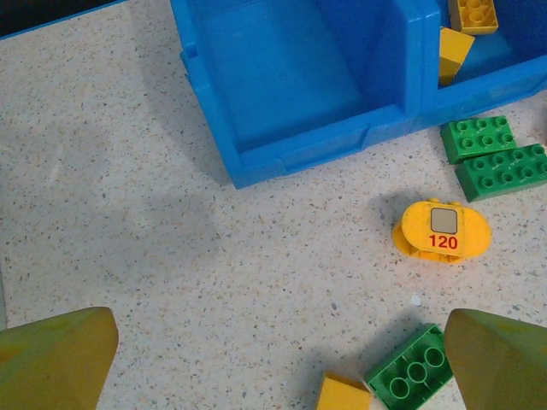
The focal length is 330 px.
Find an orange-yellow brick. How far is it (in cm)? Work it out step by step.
Location: (344, 397)
Opposite edges: (320, 391), (368, 391)
Span in the image = 368 − 320 = 48 px
Actual span ≈ 3.2 cm
Depth = focal length × actual span ÷ span in the image = 330 × 3.2 ÷ 48 = 22.0 cm
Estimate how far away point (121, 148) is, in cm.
33.0
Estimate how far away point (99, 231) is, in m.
0.304
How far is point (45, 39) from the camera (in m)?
0.390
